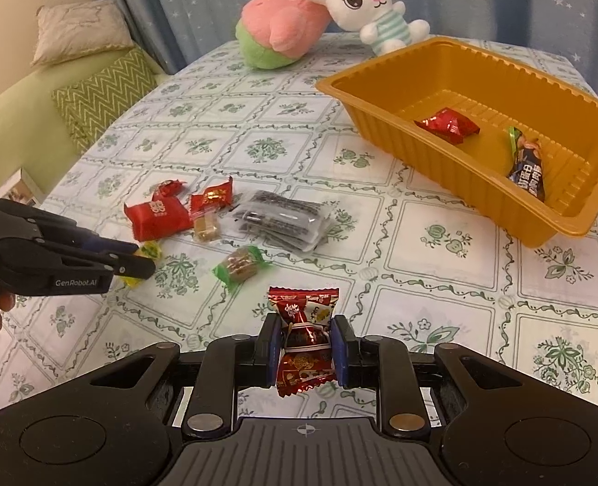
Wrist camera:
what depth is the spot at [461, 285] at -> Roughly 21.8 centimetres from the viewpoint.
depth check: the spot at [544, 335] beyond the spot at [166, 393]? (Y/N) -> Y.
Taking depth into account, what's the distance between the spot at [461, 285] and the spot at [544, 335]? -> ~7.0 centimetres
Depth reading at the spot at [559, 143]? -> Somewhere near 28.2 centimetres.
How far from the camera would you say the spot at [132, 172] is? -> About 40.7 centimetres from the camera.
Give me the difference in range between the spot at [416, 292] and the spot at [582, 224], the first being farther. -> 6.8 centimetres, approximately.
